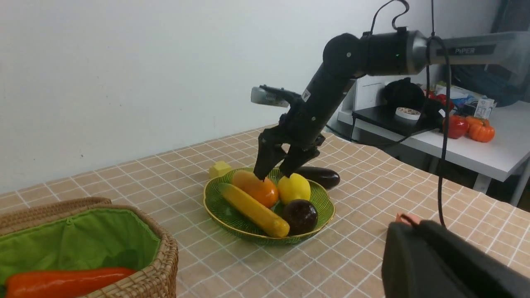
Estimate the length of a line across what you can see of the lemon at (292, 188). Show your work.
Real size ≈ 6.2 cm
Opposite edges: (278, 191), (309, 185)
Apparent size = √((309 − 278)² + (191 − 185)²) = 32 px
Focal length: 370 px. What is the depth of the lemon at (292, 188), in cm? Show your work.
Depth = focal length × real size ÷ apparent size = 370 × 6.2 ÷ 32 = 71.7 cm
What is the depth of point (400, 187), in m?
0.924
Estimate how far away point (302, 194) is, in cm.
70.3
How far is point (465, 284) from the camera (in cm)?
8.6
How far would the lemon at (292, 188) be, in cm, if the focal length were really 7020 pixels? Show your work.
Depth = focal length × real size ÷ apparent size = 7020 × 6.2 ÷ 32 = 1360.1 cm
